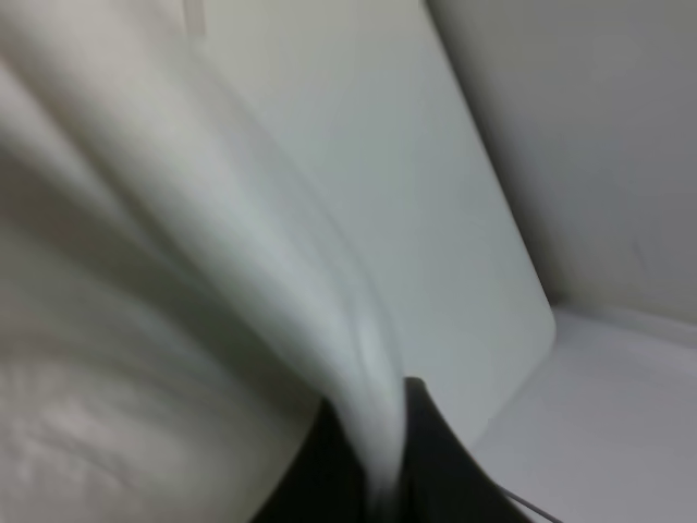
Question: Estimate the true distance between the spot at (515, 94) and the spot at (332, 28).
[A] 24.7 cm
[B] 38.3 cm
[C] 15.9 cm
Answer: C

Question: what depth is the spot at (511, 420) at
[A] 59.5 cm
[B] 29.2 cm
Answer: A

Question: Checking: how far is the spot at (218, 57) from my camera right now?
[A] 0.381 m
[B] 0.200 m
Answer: A

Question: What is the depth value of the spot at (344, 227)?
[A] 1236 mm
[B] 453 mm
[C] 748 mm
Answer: B

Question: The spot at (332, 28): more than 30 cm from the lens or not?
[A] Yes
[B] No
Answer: A

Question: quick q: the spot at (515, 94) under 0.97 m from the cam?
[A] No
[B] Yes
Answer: B

